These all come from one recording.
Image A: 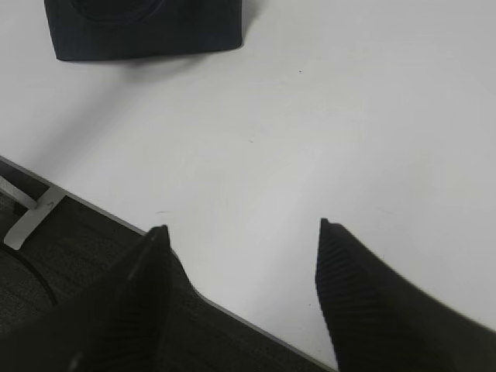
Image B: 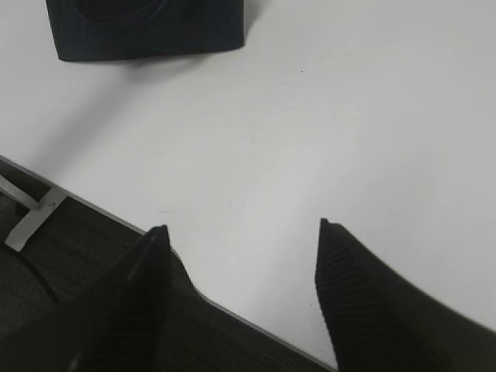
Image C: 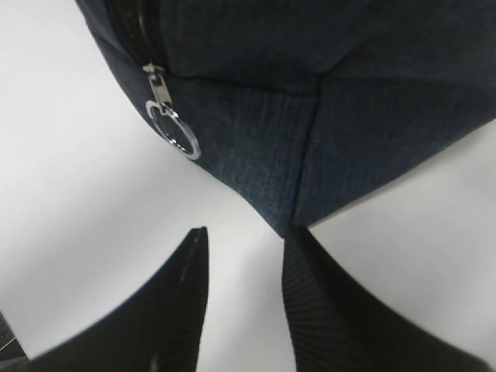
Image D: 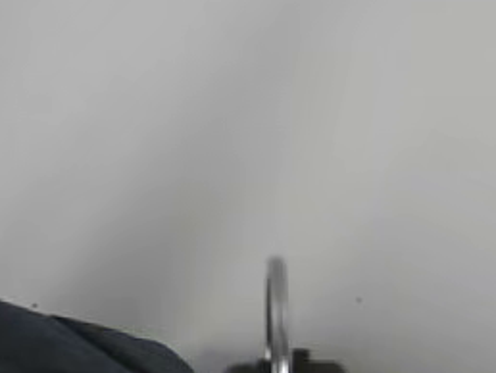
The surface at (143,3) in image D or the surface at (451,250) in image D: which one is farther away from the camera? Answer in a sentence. Out of the surface at (143,3) in image D and the surface at (451,250) in image D, the one further from the camera is the surface at (143,3) in image D.
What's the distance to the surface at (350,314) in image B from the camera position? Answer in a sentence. The surface at (350,314) in image B has a depth from the camera of 3.7 inches.
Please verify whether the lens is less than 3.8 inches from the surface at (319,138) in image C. nope
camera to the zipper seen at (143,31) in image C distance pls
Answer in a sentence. Along the camera's viewing axis, the zipper seen at (143,31) in image C is 4.2 inches out.
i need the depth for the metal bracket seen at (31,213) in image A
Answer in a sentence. The camera is separated from the metal bracket seen at (31,213) in image A by 47.7 inches.
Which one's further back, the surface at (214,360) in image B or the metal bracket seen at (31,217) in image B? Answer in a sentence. Of the surface at (214,360) in image B and the metal bracket seen at (31,217) in image B, the one sitting further away is the metal bracket seen at (31,217) in image B.
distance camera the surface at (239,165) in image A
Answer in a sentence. The picture puts the surface at (239,165) in image A at a depth of 15.8 inches.
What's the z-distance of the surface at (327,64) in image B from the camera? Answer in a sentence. From where the picture was taken, the surface at (327,64) in image B is about 19.2 inches away.
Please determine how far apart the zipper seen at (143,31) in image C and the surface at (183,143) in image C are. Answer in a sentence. The zipper seen at (143,31) in image C and the surface at (183,143) in image C are 2.7 inches apart.
